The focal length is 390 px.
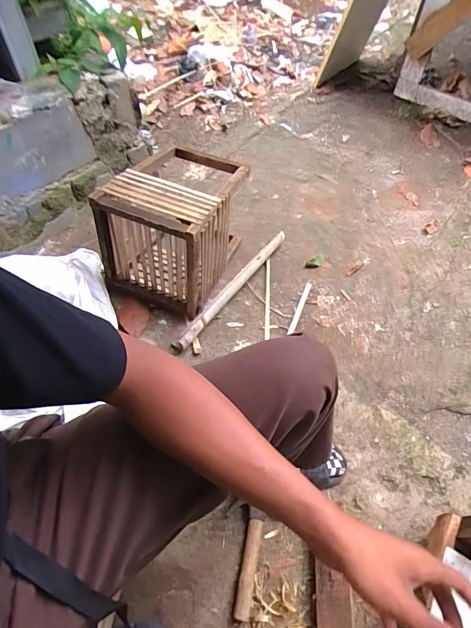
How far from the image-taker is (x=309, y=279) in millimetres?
1218

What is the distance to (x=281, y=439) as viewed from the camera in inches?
17.51

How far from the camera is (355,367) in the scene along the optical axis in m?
1.05

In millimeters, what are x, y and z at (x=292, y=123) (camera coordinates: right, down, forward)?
(256, -857, 1733)

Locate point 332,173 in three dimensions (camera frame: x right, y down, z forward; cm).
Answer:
(38.9, -56.5, 155.3)

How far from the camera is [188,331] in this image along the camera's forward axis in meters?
1.01

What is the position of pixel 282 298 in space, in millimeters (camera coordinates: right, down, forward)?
(144, -47, 1175)

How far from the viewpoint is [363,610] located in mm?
737

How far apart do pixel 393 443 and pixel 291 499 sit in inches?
27.00

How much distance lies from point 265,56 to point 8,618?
2390 mm

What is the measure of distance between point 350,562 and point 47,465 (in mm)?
332

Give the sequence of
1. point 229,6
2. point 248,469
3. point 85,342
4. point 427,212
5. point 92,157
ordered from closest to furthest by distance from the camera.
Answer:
point 85,342 → point 248,469 → point 92,157 → point 427,212 → point 229,6

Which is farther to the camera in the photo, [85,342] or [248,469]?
[248,469]

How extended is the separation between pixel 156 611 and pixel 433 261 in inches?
48.46

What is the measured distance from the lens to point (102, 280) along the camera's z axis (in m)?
1.13

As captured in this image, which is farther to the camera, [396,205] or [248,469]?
[396,205]

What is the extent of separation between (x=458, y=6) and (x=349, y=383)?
1.65m

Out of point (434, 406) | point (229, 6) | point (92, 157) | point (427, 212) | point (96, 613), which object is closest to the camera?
point (96, 613)

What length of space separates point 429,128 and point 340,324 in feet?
4.23

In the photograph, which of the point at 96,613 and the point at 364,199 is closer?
the point at 96,613

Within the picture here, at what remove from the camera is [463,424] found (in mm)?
996

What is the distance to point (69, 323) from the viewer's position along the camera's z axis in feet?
1.04

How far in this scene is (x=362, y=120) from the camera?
1826 mm
